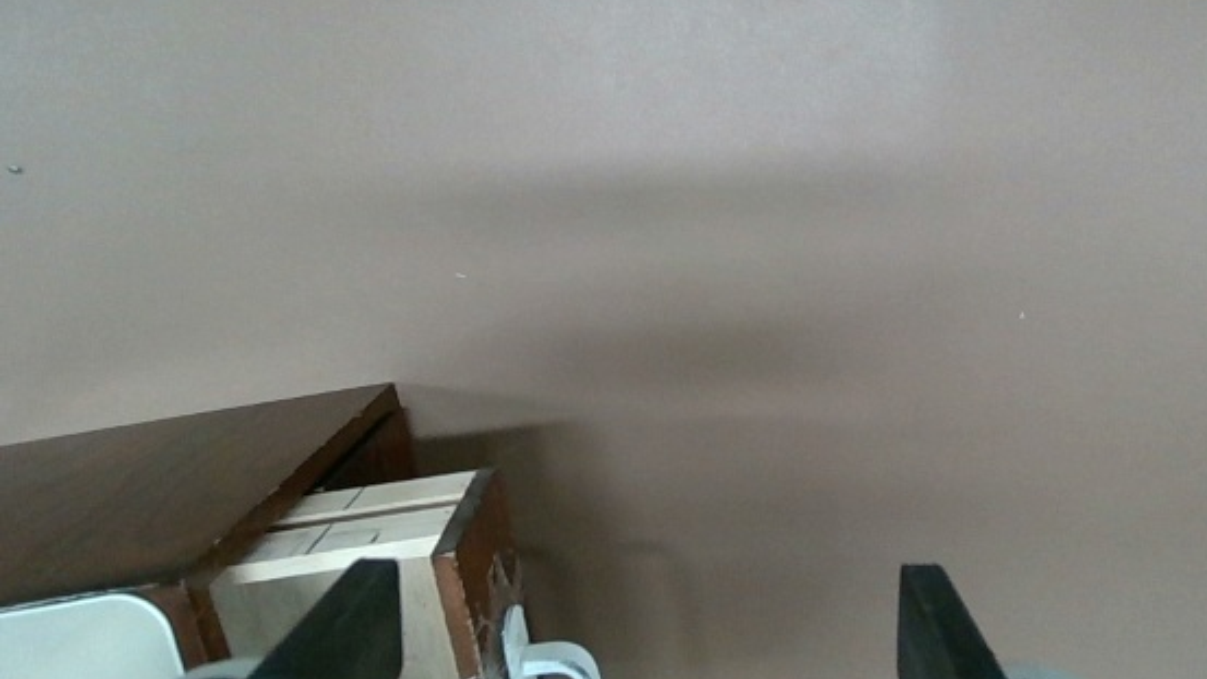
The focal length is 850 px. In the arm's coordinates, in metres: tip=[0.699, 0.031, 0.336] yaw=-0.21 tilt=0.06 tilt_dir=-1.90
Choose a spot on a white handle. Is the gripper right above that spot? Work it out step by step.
White handle: pixel (531, 660)
Spot straight below the gripper: (685, 223)
Gap right in the image ~ -0.067 m
Gap up in the image ~ -0.166 m
Image right, in the arm's axes = (cos(yaw), sin(yaw)) = (cos(-0.21), sin(-0.21)) = (0.978, -0.208)
Image up, in the arm's axes = (-sin(yaw), cos(yaw)) = (0.208, 0.978)
Move = gap right * image right + gap up * image up = -0.067 * (0.978, -0.208) + (-0.166) * (0.208, 0.978) = (-0.100, -0.148) m
Goal = tip + move = (0.699, 0.031) + (-0.100, -0.148) = (0.599, -0.117) m
Distance to move = sqrt((-0.100)**2 + (-0.148)**2) = 0.179 m
Lined up (within 0.02 m)? 0.179 >= 0.02, so no
